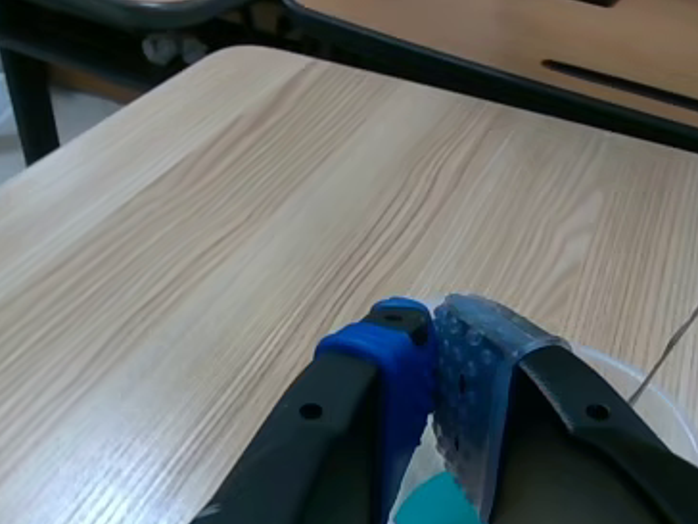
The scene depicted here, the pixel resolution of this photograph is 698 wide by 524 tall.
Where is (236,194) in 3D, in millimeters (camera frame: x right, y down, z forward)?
(-66, -39, 453)

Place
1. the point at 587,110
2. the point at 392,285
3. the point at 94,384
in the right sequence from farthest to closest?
the point at 587,110
the point at 392,285
the point at 94,384

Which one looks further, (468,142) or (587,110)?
(587,110)

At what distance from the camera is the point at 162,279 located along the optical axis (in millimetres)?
387

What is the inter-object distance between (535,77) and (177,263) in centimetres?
34.7

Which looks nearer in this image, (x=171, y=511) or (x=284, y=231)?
(x=171, y=511)

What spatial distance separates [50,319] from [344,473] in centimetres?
30.7

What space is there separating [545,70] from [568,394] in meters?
0.57

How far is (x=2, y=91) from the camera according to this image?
6.362 feet

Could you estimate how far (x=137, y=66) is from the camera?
969 millimetres

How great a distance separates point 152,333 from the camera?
14.02 inches

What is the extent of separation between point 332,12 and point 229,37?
0.30 m

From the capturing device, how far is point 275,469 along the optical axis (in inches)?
3.11

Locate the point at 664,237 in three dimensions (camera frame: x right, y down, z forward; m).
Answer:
(0.187, -0.015, 0.440)

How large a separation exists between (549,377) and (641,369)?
284 mm

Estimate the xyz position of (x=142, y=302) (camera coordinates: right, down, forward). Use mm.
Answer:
(-101, 20, 372)

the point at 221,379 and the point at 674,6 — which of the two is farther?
the point at 674,6

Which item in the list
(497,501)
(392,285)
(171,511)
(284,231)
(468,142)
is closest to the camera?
(497,501)

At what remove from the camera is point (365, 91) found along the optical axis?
572mm

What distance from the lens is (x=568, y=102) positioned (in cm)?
58.2

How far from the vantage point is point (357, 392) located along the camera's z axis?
0.10 metres

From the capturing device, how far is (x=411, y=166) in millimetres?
488

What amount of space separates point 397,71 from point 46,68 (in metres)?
1.00
